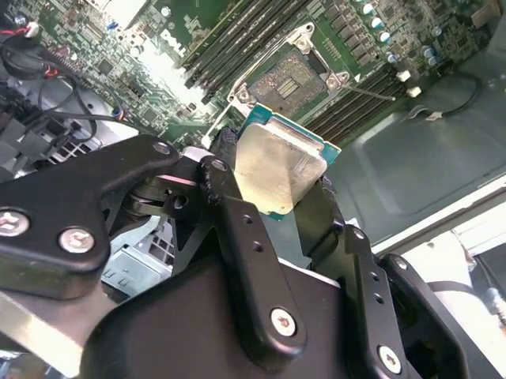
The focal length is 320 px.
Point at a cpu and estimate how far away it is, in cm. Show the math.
Location: (277, 162)
Edge pixels: (236, 143), (311, 186)
Apparent span = sqrt((311 - 236)^2 + (186 - 143)^2) = 86 px
Actual span: about 4.1 cm
Distance from the camera = focal length * actual span / apparent span = 320 * 4.1 / 86 = 15.3 cm
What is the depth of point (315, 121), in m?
0.32
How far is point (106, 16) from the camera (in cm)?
26.7
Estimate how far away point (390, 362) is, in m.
0.07
